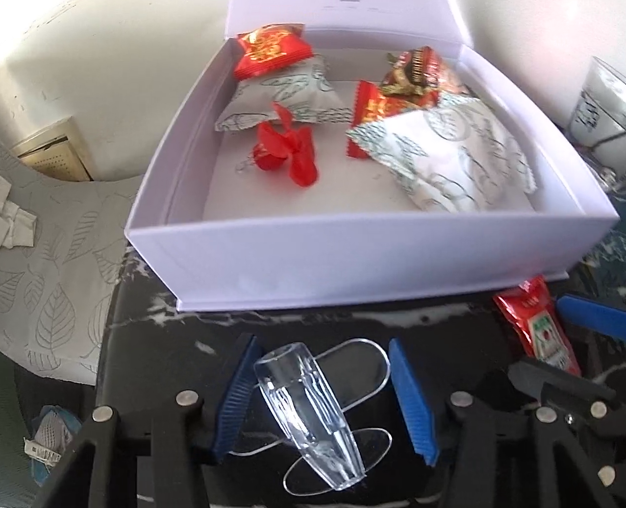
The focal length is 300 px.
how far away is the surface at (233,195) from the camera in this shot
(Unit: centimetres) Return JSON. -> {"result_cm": 17.2}
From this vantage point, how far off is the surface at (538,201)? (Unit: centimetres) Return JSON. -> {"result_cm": 16.1}
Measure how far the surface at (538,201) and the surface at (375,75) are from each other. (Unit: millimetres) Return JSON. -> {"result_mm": 187}
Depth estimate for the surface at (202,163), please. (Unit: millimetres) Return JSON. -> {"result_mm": 161}
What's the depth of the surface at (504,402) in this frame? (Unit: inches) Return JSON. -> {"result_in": 4.2}
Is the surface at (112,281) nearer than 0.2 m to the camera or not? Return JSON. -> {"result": false}
